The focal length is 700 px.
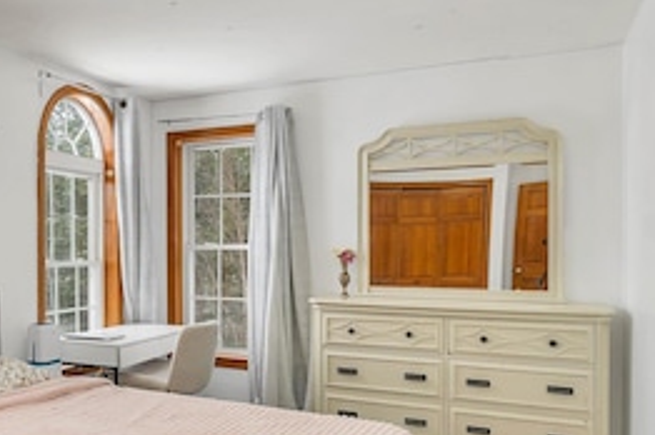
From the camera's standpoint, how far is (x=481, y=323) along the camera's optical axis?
4401 millimetres

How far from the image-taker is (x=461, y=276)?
4833 mm

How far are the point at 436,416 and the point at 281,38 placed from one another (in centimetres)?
240

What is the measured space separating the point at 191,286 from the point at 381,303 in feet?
5.49

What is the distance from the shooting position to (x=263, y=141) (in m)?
5.08

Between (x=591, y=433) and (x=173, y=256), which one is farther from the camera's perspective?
(x=173, y=256)

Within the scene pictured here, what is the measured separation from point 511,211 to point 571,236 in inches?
14.4

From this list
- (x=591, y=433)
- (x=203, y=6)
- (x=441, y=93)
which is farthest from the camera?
(x=441, y=93)

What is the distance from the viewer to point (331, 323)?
4653mm

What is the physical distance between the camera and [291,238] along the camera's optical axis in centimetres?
501

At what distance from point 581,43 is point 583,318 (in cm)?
161

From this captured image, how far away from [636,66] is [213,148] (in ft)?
9.05

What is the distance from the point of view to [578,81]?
4.81 meters

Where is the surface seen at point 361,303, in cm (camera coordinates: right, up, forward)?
(17, -56, 458)

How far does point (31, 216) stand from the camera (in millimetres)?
4042

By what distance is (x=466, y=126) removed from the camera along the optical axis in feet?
16.0

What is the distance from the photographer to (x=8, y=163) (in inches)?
153

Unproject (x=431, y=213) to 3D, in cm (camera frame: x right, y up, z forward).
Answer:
(61, 0, 492)

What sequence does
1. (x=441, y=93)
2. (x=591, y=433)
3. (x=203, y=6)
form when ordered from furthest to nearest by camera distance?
(x=441, y=93)
(x=591, y=433)
(x=203, y=6)

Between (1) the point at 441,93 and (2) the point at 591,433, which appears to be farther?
(1) the point at 441,93

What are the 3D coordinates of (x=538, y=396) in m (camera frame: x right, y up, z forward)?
(1.12, -1.03, 4.28)

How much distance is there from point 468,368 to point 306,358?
1.14 m

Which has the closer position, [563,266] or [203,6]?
[203,6]
